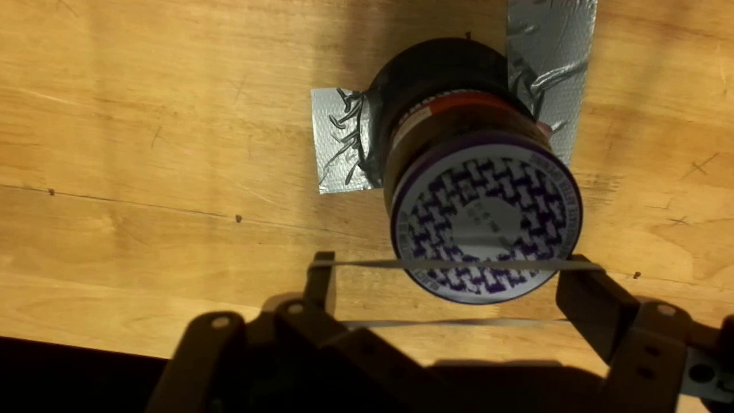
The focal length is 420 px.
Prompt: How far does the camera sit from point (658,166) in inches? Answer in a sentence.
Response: Relative to the camera, point (658,166) sits at a depth of 10.9 inches.

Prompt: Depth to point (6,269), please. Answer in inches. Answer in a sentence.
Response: Point (6,269) lies at roughly 13.4 inches from the camera.

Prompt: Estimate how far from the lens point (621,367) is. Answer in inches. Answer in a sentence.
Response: The camera is separated from point (621,367) by 3.4 inches.

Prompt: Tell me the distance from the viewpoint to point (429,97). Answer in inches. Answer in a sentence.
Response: The estimated depth of point (429,97) from the camera is 7.7 inches.

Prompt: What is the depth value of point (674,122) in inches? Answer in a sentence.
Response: The distance between the camera and point (674,122) comes out to 10.4 inches.

